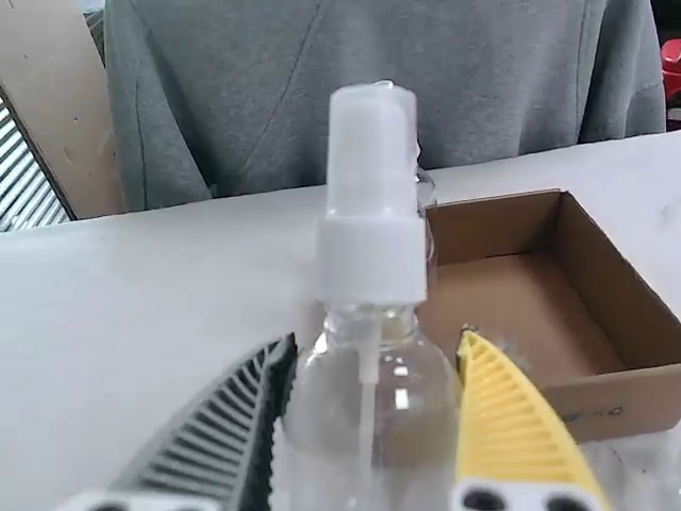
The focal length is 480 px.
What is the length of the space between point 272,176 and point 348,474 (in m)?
0.426

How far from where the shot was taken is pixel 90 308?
0.381 meters

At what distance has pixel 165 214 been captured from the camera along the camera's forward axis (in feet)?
1.599

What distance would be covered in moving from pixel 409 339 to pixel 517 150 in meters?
0.441

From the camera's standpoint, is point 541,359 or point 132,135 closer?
point 541,359

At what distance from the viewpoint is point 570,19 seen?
1.458 ft

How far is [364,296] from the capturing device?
122 millimetres

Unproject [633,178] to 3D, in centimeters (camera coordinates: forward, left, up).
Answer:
(44.7, -27.0, 7.3)

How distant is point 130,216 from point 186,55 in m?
0.169

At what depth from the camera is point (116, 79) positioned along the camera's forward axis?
45.5 centimetres

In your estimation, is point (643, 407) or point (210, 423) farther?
point (643, 407)

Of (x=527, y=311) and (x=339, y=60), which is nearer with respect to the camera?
(x=527, y=311)

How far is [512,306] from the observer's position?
1.058ft

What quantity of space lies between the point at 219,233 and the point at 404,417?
1.158ft

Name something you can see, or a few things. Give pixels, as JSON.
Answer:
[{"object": "clear bottle", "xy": [361, 414]}]

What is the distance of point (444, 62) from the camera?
45.5 centimetres

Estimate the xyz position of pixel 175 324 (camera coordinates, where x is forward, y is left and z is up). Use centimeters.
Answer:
(35.4, 12.3, -4.9)

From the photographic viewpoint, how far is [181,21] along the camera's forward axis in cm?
42.2
